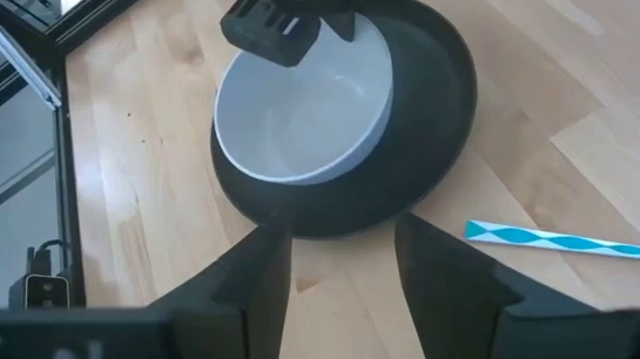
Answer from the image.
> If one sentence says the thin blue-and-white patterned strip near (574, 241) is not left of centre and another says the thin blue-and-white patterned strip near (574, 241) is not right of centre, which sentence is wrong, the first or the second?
The second
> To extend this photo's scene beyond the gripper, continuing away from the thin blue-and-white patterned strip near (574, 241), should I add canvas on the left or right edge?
Left
